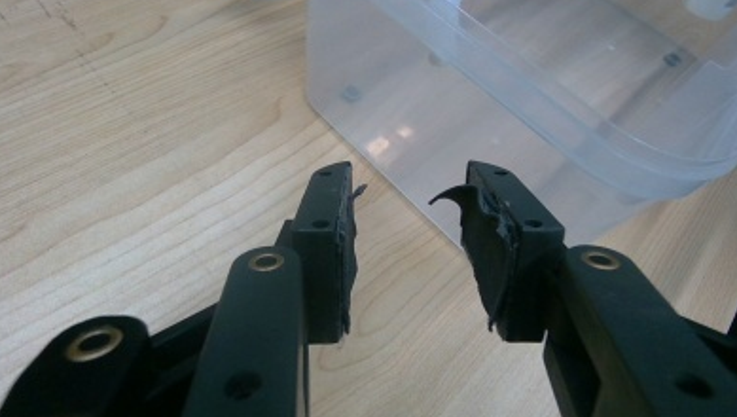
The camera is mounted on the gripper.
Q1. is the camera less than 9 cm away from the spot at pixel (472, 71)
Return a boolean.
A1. false

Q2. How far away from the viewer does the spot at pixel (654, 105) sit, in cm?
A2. About 29.3 cm from the camera.

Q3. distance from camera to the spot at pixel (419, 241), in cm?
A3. The spot at pixel (419, 241) sits about 20.6 cm away.

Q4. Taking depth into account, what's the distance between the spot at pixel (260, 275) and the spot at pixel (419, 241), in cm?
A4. Straight line: 14.1 cm.

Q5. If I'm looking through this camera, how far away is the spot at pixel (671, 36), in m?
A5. Approximately 0.349 m.

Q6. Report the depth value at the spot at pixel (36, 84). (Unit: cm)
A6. Looks like 21.7 cm.

